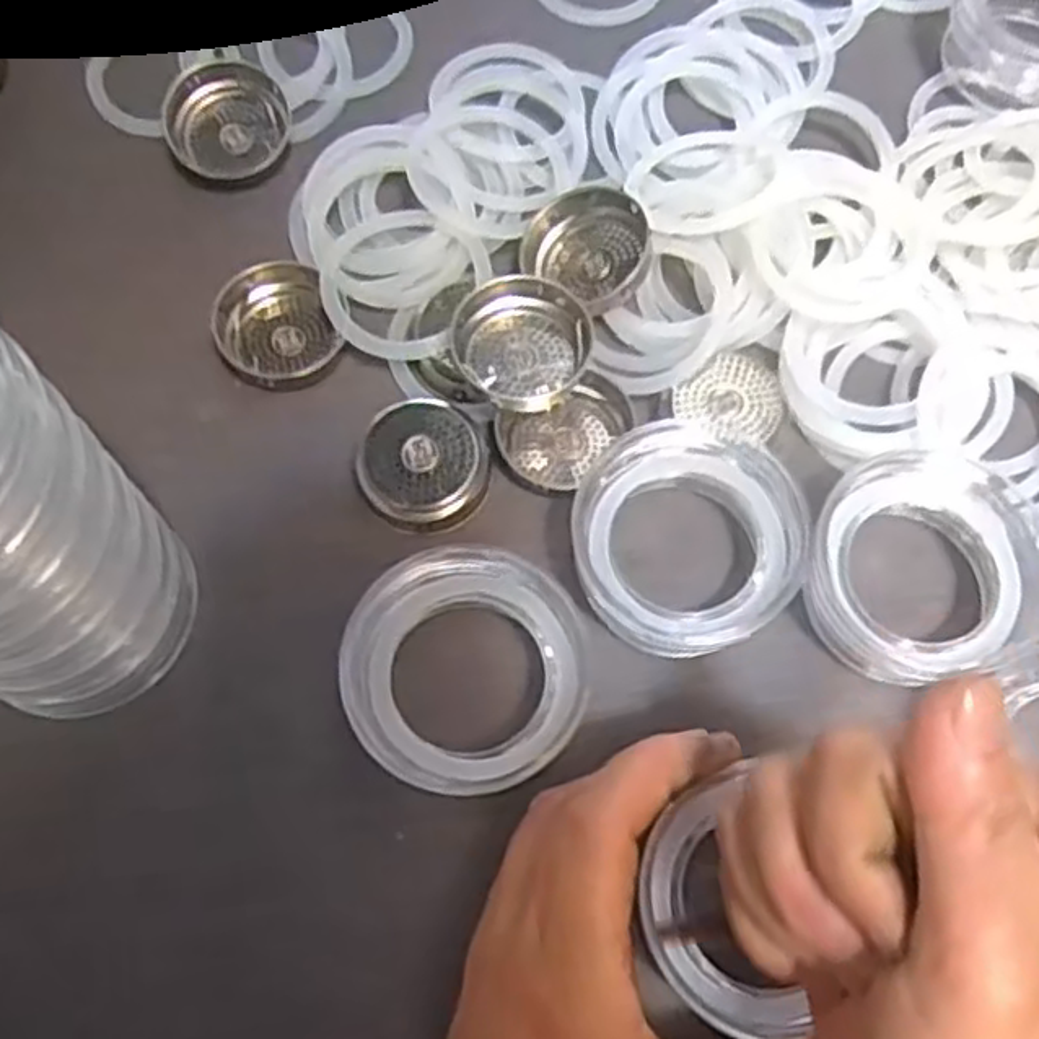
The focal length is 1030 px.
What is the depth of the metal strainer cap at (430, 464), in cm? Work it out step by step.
Edge pixels: (353, 464), (490, 464)
Actual span ≈ 4.4 cm
Span in the image = 490 - 353 = 137 px
Depth = focal length * actual span / span in the image = 1030 * 4.4 / 137 = 33.1 cm
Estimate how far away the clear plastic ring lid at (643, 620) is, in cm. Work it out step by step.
Edge pixels: (571, 538), (810, 538)
Actual span ≈ 7.3 cm
Span in the image = 810 - 571 = 239 px
Depth = focal length * actual span / span in the image = 1030 * 7.3 / 239 = 31.5 cm
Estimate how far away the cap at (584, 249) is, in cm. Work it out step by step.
Edge pixels: (533, 217), (640, 282)
Actual span ≈ 4.3 cm
Span in the image = sqrt((640 - 533)^2 + (282 - 217)^2) = 125 px
Depth = focal length * actual span / span in the image = 1030 * 4.3 / 125 = 35.4 cm
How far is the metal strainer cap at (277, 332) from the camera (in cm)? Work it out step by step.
Edge pixels: (212, 339), (343, 339)
Actual span ≈ 4.5 cm
Span in the image = 343 - 212 = 131 px
Depth = focal length * actual span / span in the image = 1030 * 4.5 / 131 = 35.4 cm
